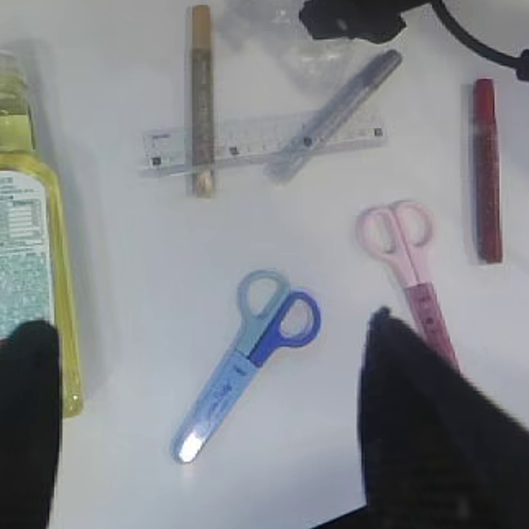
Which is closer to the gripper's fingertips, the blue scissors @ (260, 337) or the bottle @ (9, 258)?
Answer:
The bottle — that one's closer.
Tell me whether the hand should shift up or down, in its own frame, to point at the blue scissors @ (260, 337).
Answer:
Shift down.
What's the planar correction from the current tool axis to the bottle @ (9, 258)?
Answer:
Go 0.099 m left and 0.118 m down.
